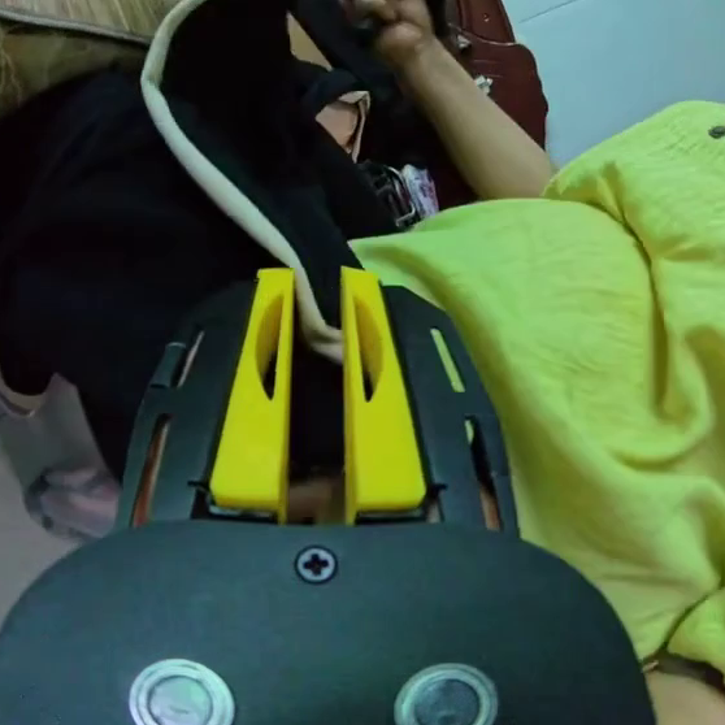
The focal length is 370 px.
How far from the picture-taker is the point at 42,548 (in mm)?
560

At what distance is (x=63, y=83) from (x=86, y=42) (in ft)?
0.16

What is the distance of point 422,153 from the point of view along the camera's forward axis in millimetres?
1226

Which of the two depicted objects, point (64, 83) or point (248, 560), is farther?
point (64, 83)

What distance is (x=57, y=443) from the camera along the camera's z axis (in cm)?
64.4

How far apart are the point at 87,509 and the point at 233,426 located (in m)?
0.74

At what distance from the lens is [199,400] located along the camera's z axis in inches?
3.04

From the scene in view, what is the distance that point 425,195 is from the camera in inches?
44.90

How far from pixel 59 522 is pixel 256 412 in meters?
0.83

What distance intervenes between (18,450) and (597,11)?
97.53 inches

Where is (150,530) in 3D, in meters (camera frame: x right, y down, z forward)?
(-0.034, 0.030, 0.053)

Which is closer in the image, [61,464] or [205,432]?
[205,432]

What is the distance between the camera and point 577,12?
3.105 feet

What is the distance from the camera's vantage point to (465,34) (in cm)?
106.6

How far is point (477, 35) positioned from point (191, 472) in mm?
1732

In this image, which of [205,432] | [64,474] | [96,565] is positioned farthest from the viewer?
[64,474]

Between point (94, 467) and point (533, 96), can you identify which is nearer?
point (94, 467)

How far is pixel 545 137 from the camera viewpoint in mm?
1256

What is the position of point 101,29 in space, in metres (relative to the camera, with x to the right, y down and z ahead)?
(-0.257, -0.320, 0.198)

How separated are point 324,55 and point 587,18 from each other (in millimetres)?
1253

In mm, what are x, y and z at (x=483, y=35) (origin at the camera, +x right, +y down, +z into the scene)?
(557, -1277, 1061)

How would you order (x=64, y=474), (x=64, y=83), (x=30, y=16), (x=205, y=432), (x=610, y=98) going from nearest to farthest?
(x=205, y=432)
(x=30, y=16)
(x=64, y=83)
(x=64, y=474)
(x=610, y=98)

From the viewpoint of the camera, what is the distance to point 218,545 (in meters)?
0.05
